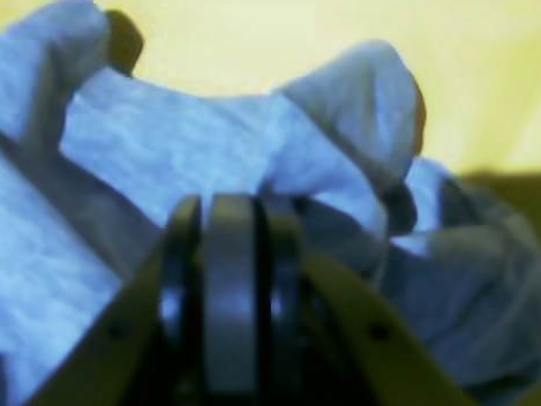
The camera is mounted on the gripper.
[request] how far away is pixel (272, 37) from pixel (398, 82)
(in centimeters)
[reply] 3.8 cm
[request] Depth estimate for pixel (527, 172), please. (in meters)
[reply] 0.181 m
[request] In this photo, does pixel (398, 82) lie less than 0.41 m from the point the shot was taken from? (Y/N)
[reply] Y
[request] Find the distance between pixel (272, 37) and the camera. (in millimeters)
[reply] 183 mm
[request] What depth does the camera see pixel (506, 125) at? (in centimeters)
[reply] 18.1 cm
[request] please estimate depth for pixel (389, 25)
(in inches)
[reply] 7.2 in
